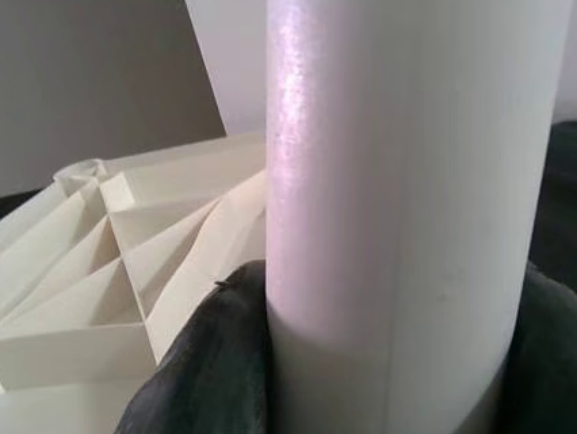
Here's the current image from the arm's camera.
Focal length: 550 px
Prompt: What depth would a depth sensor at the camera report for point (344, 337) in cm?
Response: About 6.4 cm.

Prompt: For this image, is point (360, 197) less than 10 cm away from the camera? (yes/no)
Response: Yes.

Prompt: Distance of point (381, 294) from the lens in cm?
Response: About 6.2 cm.

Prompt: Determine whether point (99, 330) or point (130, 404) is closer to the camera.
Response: Point (130, 404).

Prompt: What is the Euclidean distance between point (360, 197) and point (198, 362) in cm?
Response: About 2.7 cm.

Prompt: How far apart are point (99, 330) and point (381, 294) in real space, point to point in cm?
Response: About 29.1 cm.

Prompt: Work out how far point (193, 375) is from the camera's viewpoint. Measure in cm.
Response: About 6.3 cm.

